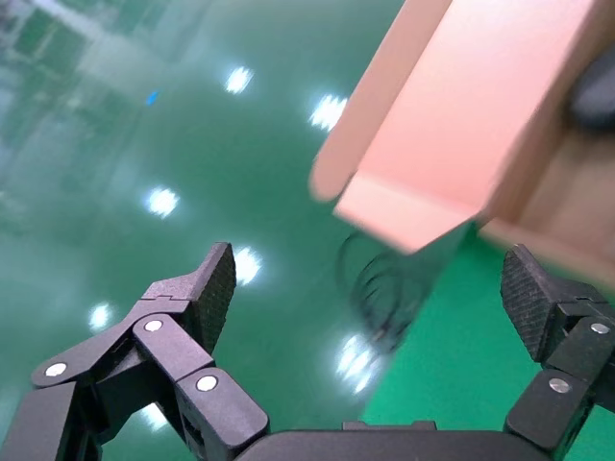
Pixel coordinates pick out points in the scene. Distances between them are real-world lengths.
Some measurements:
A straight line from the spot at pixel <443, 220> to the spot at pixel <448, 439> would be 0.281 metres long.
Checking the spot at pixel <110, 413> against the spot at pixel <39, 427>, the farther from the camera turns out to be the spot at pixel <110, 413>.
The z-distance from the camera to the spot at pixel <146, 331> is 0.107 metres.
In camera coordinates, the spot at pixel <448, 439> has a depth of 0.069 metres.
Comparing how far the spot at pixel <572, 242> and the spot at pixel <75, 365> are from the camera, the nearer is the spot at pixel <75, 365>.
